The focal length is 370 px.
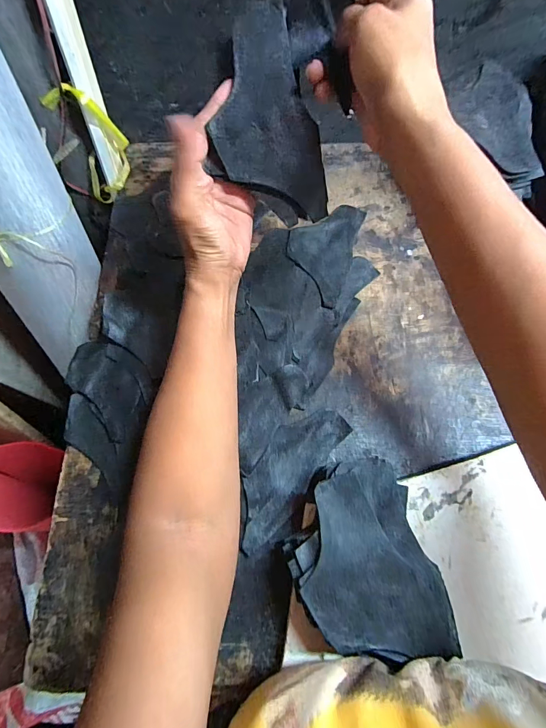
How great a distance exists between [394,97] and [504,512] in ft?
1.107

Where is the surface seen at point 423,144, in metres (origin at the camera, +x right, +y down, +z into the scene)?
(0.093, -0.136, 0.226)

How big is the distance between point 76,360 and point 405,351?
0.358 metres

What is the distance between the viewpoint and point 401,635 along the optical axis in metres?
0.258

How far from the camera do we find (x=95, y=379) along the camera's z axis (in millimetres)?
381

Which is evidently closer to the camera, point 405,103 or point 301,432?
point 405,103

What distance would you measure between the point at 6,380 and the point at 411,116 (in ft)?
2.038

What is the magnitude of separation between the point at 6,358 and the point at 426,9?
2.098 ft

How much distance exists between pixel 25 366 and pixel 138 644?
0.537m

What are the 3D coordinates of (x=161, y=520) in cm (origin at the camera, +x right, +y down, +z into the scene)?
(-8.3, 11.6, 27.0)

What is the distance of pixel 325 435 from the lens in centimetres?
36.6

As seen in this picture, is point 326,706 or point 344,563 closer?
point 326,706

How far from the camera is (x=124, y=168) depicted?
48.6 cm

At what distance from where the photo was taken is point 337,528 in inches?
11.18

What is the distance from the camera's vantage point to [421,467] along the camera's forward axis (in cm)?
36.1

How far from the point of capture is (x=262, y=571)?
12.85 inches

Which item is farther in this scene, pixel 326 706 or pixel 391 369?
pixel 391 369

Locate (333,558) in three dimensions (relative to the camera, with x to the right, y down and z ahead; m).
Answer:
(0.045, 0.147, 0.275)

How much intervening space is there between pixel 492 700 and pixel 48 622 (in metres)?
0.336

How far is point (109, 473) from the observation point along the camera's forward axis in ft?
1.162

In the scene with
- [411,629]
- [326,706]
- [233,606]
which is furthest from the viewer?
[233,606]

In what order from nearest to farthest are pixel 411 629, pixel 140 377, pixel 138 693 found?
1. pixel 138 693
2. pixel 411 629
3. pixel 140 377

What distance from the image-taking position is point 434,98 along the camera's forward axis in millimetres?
225
